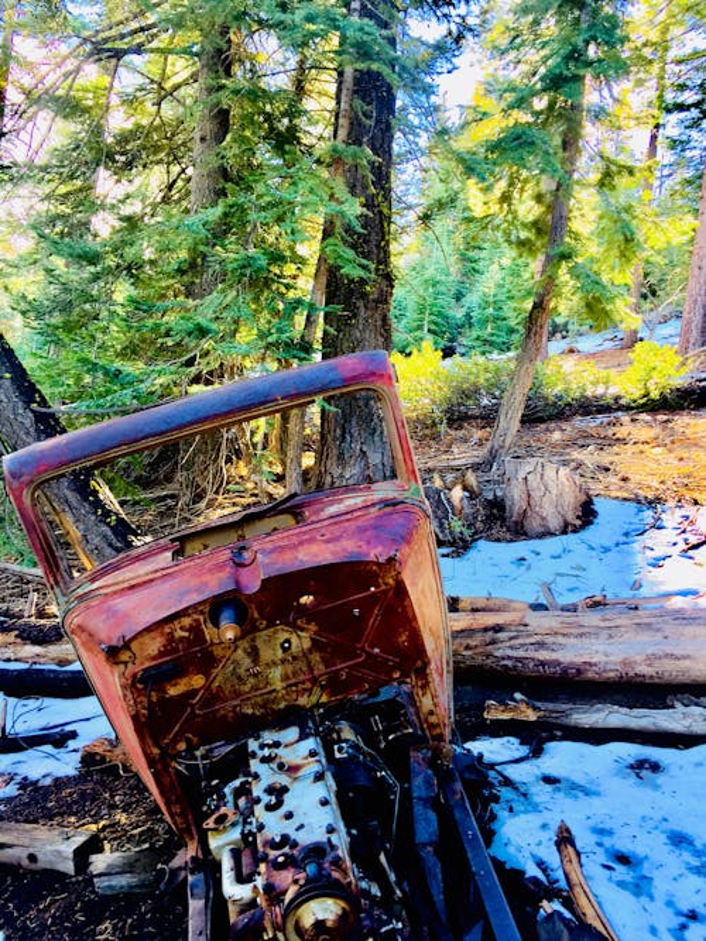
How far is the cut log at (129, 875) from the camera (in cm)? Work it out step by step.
Edge pixels: (88, 873), (161, 867)
Actual span: about 33.6 cm
Span in the image = sqrt((161 - 88)^2 + (873 - 867)^2) = 73 px
Focal length: about 590 px
Depth = focal length * actual span / span in the image = 590 * 33.6 / 73 = 271.6 cm
